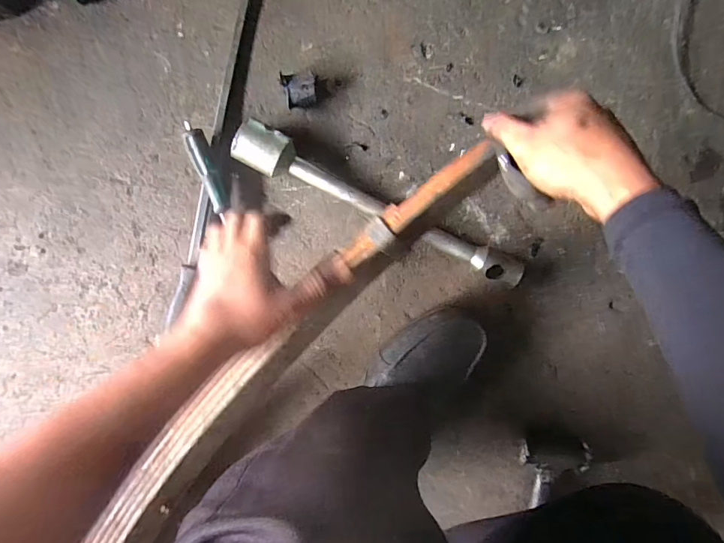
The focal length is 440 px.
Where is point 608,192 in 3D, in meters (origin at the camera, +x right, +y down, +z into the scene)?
(0.173, -0.056, 0.300)

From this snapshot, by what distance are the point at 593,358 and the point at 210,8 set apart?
2.295ft

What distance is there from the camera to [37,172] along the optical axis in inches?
22.78

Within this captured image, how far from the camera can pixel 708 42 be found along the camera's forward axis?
583 mm

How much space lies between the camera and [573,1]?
0.58 meters

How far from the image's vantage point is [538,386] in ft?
2.02

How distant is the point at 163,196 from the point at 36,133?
171 mm

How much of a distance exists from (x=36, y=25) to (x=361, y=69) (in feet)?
1.33

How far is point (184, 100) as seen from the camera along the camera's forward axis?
57.4 cm

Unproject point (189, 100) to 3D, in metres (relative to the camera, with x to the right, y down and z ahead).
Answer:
(-0.221, -0.220, 0.574)

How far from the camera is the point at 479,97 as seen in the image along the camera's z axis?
58.1cm

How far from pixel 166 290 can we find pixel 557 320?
53.9 cm

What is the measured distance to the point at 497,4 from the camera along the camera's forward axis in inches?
22.65

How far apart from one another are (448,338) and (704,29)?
553 mm

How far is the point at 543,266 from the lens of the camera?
1.945 ft

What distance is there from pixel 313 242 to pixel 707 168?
55.5cm

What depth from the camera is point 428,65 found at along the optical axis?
0.58 m

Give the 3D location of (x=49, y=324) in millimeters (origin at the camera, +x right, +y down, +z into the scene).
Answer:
(-407, 69, 591)
